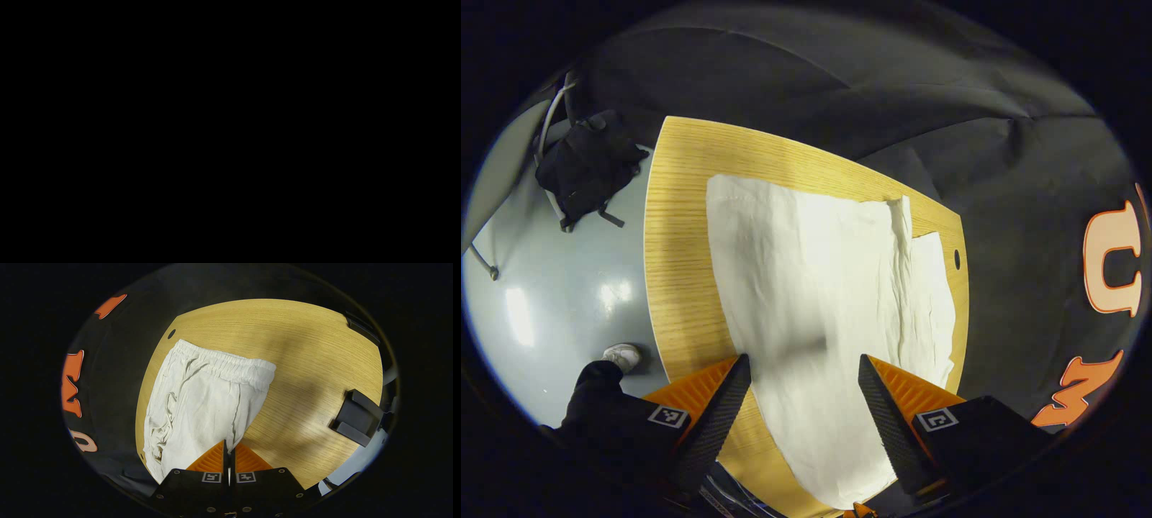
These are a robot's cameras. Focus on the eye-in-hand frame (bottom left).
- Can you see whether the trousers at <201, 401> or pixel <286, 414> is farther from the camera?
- The trousers at <201, 401>.
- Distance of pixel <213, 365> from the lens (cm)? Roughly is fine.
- Approximately 20 centimetres.
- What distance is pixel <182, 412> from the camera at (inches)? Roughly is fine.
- Approximately 9 inches.
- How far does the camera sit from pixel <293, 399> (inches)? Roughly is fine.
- Approximately 5 inches.
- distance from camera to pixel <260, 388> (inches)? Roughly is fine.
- Approximately 6 inches.
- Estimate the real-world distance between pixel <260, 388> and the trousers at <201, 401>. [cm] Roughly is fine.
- Approximately 11 centimetres.
